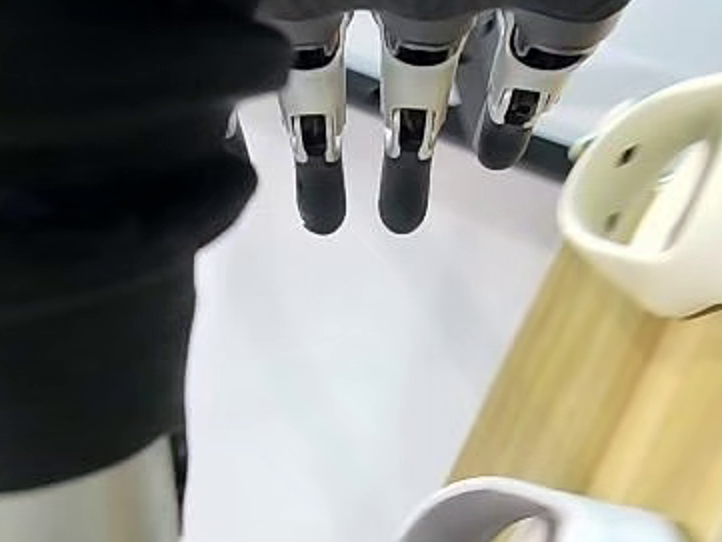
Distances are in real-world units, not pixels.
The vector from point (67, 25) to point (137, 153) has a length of 1.1 centimeters.
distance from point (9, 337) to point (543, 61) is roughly 10.1 centimeters
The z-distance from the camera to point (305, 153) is 15.3 centimeters.
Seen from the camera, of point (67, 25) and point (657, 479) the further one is point (657, 479).
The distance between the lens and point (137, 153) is 5.0 centimeters.
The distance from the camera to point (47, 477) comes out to 5.4 centimeters.
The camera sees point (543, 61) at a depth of 11.3 centimeters.
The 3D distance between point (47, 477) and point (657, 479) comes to 15.0 centimeters.
